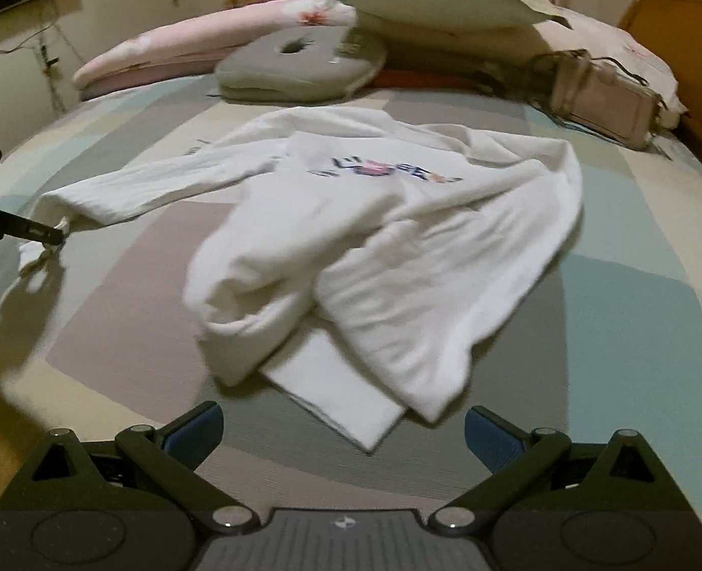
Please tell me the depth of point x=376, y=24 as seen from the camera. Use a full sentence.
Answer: The depth of point x=376, y=24 is 691 mm.
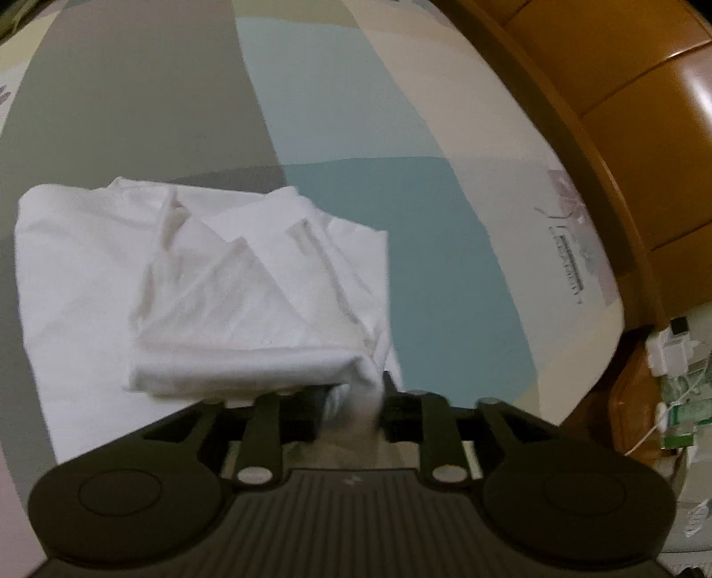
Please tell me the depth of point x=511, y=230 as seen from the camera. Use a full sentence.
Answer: The depth of point x=511, y=230 is 324 mm.
